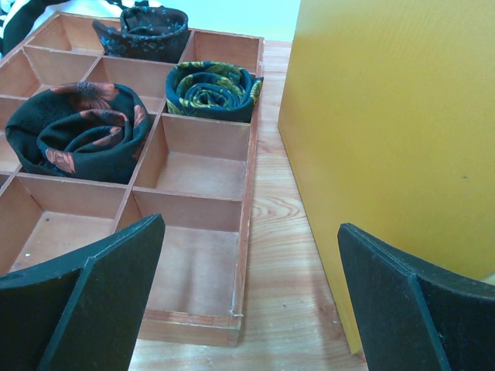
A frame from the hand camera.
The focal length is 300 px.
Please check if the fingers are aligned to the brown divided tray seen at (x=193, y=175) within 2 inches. No.
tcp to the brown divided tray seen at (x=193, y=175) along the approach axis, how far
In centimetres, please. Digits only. 11.2
